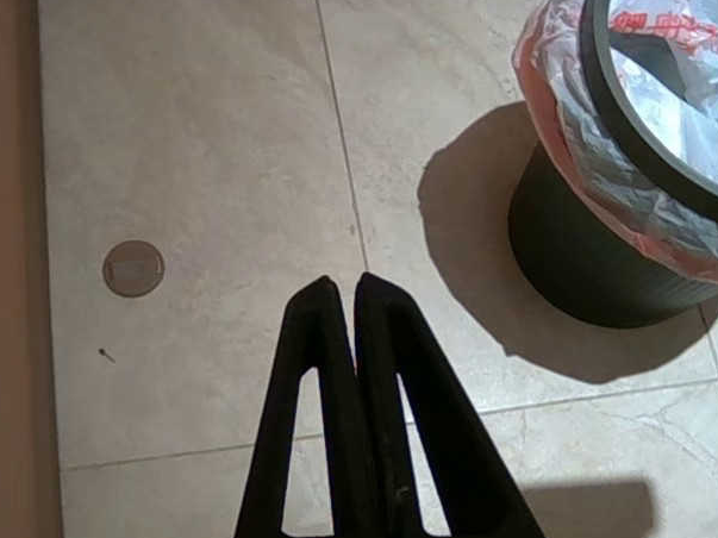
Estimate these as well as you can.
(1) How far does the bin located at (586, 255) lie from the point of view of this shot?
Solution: Depth: 25.9 in.
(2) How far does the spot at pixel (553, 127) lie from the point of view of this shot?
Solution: Depth: 21.6 in.
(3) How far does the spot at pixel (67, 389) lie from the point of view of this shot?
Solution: Depth: 26.8 in.
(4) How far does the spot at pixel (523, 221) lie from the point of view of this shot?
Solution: Depth: 29.2 in.
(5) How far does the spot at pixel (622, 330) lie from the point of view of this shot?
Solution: Depth: 29.7 in.
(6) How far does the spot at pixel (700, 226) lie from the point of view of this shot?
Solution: Depth: 19.8 in.
